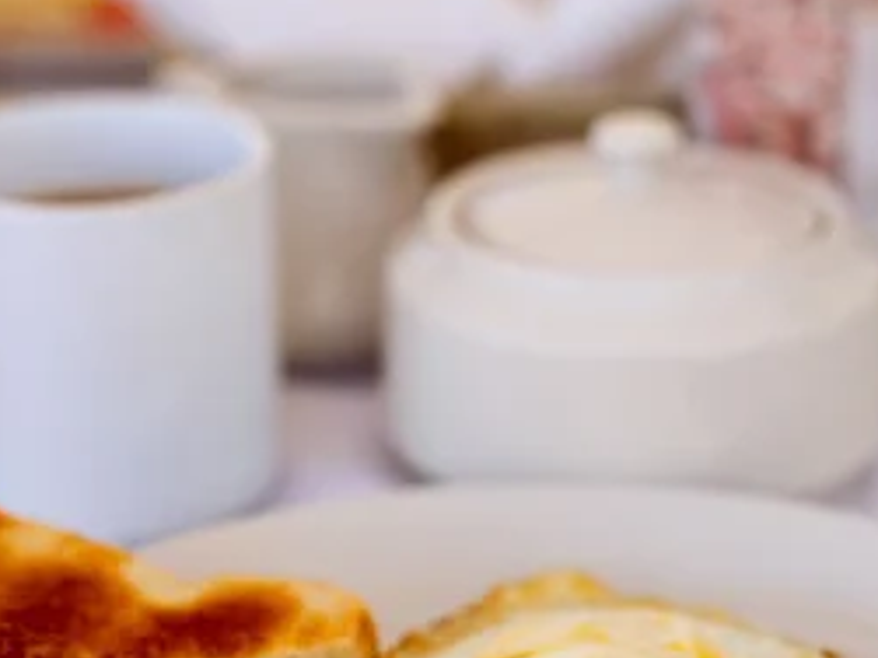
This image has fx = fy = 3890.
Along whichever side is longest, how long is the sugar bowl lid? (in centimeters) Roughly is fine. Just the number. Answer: 9
